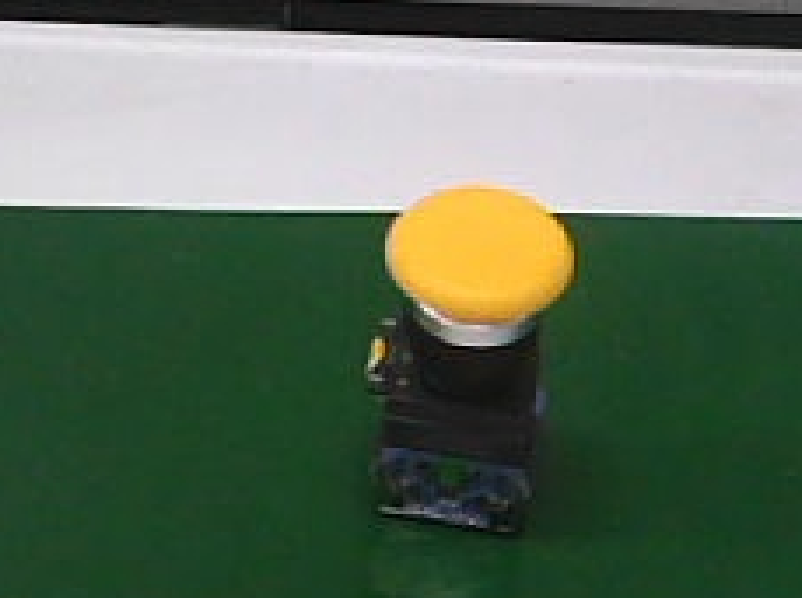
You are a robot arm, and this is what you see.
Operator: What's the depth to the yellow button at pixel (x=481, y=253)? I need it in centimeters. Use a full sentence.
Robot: Relative to the camera, the yellow button at pixel (x=481, y=253) sits at a depth of 33.9 cm.
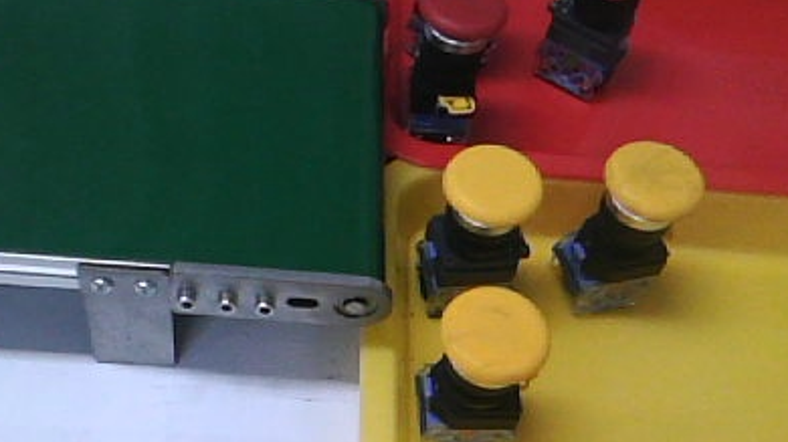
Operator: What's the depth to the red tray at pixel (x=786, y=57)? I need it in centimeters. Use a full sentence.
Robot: Relative to the camera, the red tray at pixel (x=786, y=57) sits at a depth of 52.9 cm.
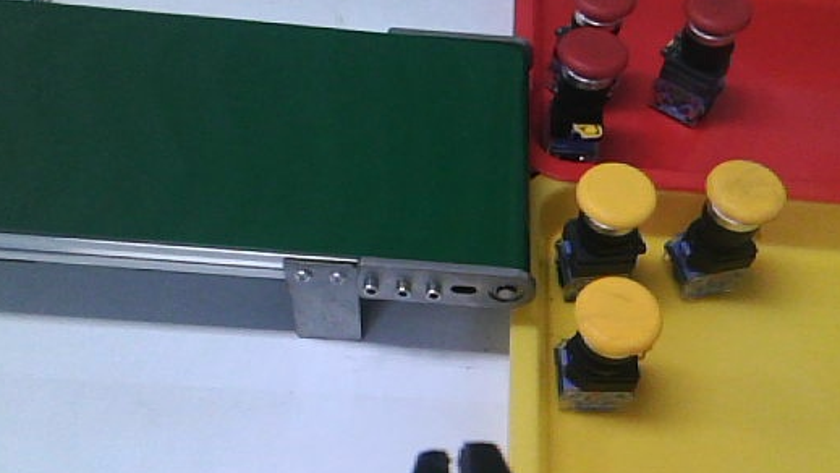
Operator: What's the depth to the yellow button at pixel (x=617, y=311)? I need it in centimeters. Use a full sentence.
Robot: Relative to the camera, the yellow button at pixel (x=617, y=311) sits at a depth of 33.9 cm.
